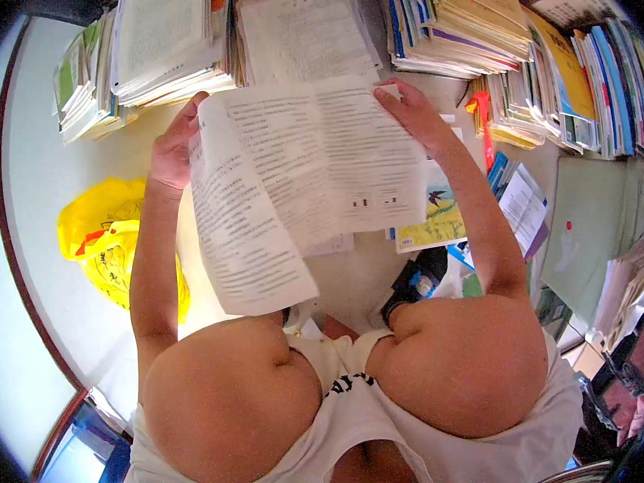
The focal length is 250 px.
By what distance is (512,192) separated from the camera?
1.668 ft

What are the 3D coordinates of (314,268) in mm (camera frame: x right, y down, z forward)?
(-20, 68, 612)

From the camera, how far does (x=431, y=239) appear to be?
0.515 m

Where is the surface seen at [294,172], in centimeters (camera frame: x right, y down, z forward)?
(-3.3, -8.2, 28.6)

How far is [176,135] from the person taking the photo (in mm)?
231

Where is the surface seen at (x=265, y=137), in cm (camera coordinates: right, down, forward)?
(-6.3, -11.6, 25.3)

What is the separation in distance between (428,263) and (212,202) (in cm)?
50.7

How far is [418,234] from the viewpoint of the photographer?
51.1cm

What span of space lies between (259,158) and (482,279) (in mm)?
387

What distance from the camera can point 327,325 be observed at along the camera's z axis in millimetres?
670

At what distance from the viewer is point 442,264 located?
57.9cm

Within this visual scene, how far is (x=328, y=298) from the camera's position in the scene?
2.095 ft

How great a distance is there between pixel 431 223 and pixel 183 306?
687 millimetres

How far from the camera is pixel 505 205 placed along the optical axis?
520 mm

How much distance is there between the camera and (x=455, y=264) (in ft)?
1.962
